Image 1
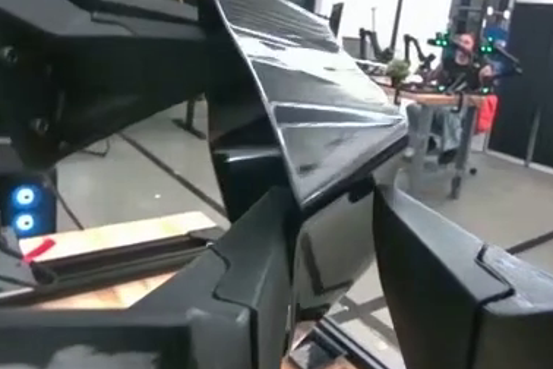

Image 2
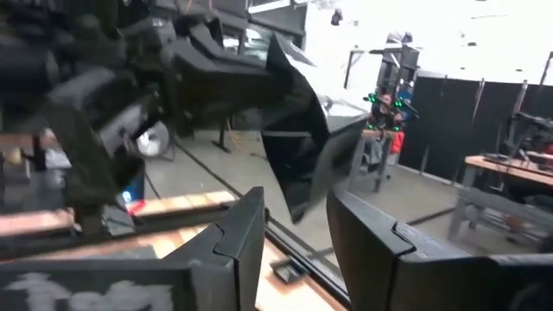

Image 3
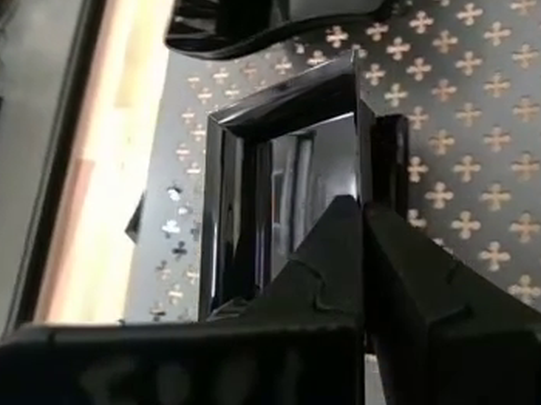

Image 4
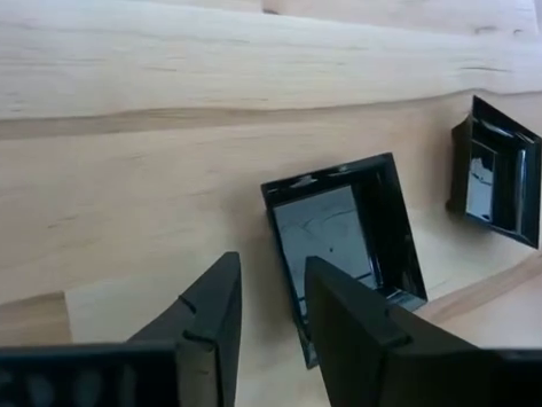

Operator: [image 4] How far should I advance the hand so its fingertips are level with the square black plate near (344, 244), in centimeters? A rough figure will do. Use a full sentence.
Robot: The approach depth from the fingertips to the square black plate near (344, 244) is about 4 cm.
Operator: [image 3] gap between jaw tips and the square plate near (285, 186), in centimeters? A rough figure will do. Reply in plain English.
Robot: Distance from the fingertips to the square plate near (285, 186): 5 cm.
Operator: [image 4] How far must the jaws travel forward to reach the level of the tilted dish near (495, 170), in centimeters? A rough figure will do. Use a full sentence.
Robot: In the gripper's forward direction, the gap from the tips to the tilted dish near (495, 170) measures 10 cm.
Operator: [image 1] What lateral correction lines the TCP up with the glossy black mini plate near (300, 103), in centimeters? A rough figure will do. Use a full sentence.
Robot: Taken left-right from the claw, the glossy black mini plate near (300, 103) is located 1 cm left.
